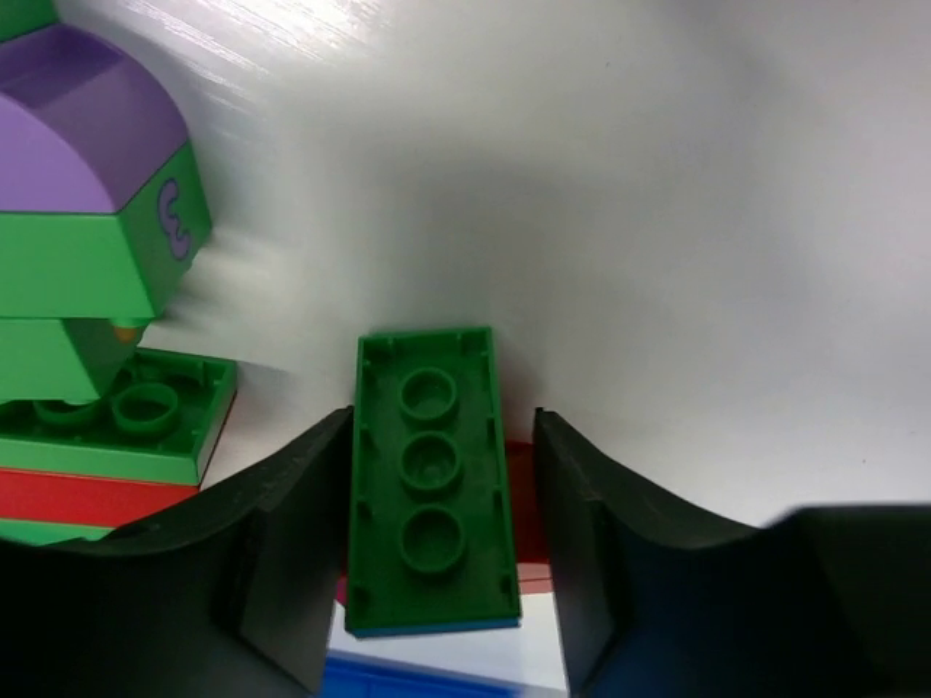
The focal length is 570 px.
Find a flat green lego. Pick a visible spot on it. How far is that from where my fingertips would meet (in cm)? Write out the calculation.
Where the fingertips would meet: at (445, 420), depth ≈ 14.9 cm
Flat green lego: at (432, 487), depth ≈ 11.2 cm
Forward = object depth − fingertip depth = 11.2 − 14.9 = -3.7 cm
Right of the fingertips ≈ -0.1 cm
Down from the fingertips ≈ 0.9 cm
Straight-line distance = √(forward² + right² + down²) = √((-3.7)² + (-0.1)² + 0.9²) = 3.8 cm
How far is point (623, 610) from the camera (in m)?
0.069
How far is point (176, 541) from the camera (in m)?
0.064
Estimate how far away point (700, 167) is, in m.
0.112
